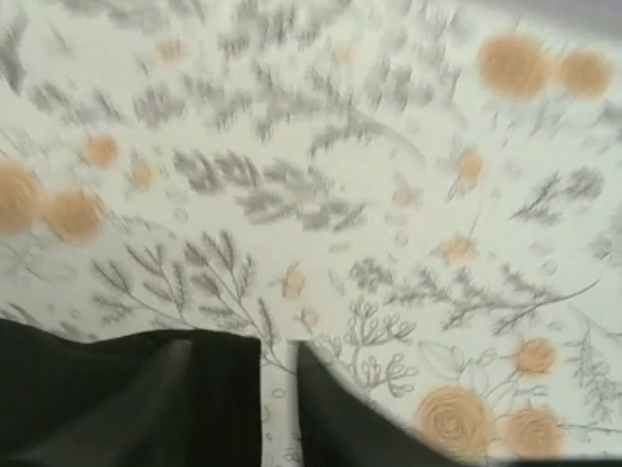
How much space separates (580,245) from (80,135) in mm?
275

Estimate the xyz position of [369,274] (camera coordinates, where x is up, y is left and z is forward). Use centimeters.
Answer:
(-2.2, -3.0, 32.5)

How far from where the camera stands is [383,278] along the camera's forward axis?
32.5 cm

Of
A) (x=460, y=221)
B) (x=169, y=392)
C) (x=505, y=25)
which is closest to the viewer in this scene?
(x=169, y=392)

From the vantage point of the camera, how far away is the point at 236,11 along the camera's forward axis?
355 mm

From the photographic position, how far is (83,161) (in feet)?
1.057

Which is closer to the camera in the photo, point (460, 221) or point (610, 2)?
point (460, 221)

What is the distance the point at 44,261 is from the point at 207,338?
0.308 ft

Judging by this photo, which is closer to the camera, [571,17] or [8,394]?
[8,394]

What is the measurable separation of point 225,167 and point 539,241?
0.172 m

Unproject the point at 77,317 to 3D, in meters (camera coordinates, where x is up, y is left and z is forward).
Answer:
(-0.043, 0.119, 0.301)

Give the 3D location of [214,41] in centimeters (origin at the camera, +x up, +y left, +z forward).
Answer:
(10.8, 5.5, 34.9)

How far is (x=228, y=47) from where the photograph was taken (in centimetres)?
34.9

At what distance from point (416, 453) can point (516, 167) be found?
0.958 ft

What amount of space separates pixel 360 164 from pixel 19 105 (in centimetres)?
18.9

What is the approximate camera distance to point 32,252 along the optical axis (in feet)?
1.005

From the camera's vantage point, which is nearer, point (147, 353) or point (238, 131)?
point (147, 353)

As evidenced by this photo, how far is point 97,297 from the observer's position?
30.5 cm

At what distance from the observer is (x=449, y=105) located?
0.355m

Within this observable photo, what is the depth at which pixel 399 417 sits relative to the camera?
308 mm

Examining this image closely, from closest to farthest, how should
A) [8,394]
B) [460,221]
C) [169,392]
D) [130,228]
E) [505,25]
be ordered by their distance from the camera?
[169,392], [8,394], [130,228], [460,221], [505,25]

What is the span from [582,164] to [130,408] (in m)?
0.320

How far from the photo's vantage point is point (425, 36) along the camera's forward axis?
36.4 centimetres
